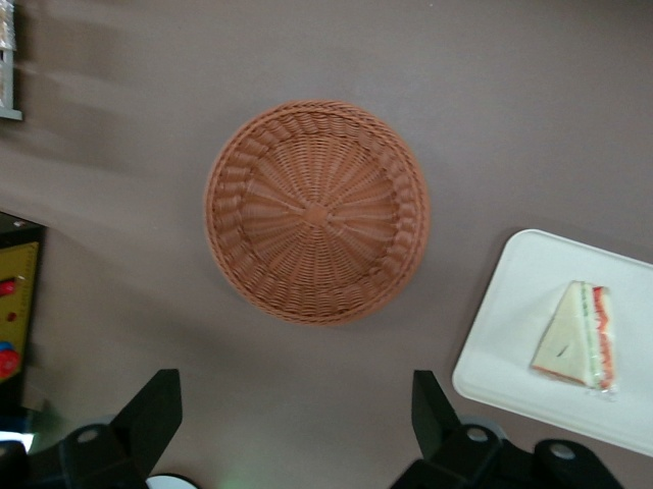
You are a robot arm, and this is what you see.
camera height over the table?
55.8 cm.

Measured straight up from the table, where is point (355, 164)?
1.6 cm.

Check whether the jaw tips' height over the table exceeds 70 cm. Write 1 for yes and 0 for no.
0.

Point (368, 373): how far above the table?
0.0 cm.

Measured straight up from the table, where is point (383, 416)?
0.0 cm.

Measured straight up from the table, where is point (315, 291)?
2.0 cm.

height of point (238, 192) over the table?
2.0 cm.

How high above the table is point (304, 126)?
3.0 cm.

